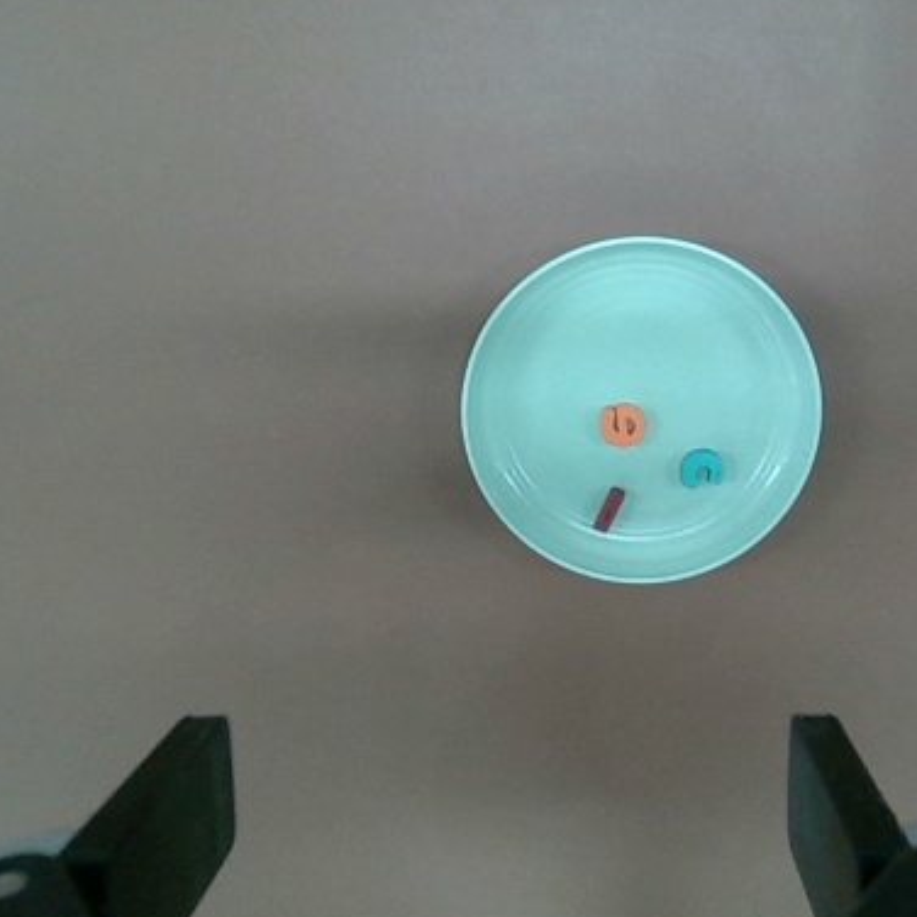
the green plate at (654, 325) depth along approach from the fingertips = 37 cm
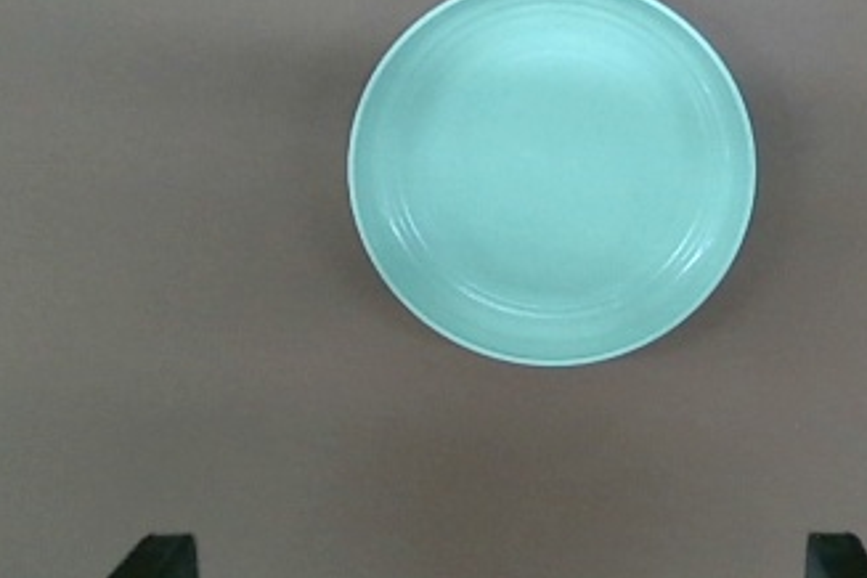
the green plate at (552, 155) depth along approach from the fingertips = 36 cm
